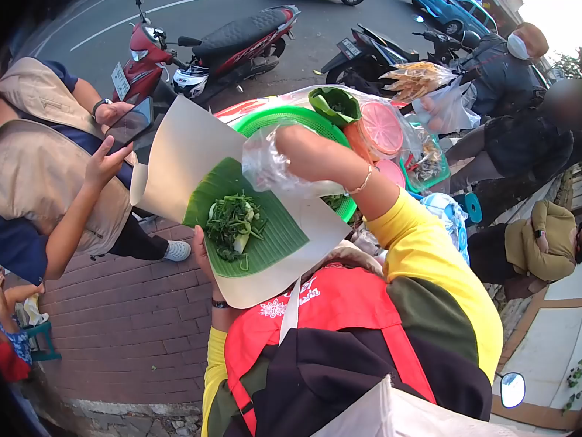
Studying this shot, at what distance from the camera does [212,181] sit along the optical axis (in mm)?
382

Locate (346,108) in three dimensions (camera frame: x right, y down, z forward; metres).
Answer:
(0.164, -0.339, 0.623)

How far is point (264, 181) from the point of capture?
0.307 m

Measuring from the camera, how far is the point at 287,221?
0.402 m

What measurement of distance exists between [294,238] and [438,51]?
265.7 cm

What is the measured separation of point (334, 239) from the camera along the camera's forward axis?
37.9cm

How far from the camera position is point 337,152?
0.902 feet

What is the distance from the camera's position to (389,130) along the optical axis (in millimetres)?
607

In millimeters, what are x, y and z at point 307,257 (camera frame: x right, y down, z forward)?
(27, 66, 379)

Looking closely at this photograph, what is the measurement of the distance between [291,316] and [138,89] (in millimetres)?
1321

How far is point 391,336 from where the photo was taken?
17.8cm

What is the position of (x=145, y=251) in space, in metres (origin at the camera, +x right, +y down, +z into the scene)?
(-0.678, 0.151, 0.883)

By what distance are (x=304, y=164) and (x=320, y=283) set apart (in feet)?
0.524

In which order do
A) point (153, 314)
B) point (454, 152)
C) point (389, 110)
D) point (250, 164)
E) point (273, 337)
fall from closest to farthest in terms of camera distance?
point (273, 337), point (250, 164), point (389, 110), point (153, 314), point (454, 152)

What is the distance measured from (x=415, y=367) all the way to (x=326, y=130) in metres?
0.589

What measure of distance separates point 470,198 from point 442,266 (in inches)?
63.18

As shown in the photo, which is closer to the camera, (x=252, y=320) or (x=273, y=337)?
(x=273, y=337)

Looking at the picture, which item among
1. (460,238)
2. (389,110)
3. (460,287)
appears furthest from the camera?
(389,110)

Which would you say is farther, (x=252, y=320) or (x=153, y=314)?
(x=153, y=314)

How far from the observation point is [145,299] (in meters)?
1.187

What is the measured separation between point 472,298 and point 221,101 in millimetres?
1886

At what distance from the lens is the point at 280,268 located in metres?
0.379

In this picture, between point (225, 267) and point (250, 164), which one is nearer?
point (250, 164)
